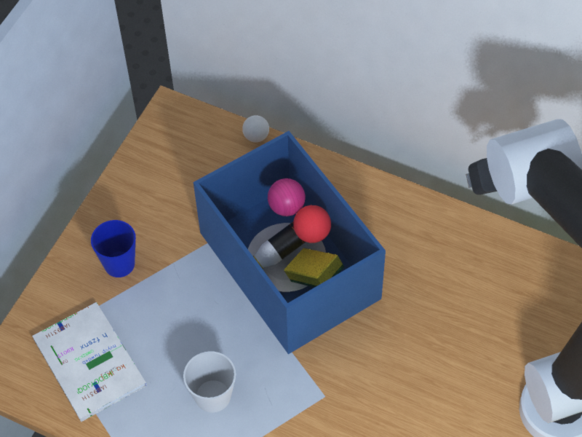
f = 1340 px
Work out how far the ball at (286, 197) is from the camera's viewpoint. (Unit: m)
2.34 meters
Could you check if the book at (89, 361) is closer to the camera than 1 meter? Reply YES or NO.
NO
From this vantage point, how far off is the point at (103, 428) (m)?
2.28 meters
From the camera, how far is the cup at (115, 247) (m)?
2.45 meters
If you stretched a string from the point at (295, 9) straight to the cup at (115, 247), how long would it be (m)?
0.54 meters
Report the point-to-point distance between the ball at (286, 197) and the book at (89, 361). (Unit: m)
0.45 meters
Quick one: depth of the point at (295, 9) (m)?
2.38 meters
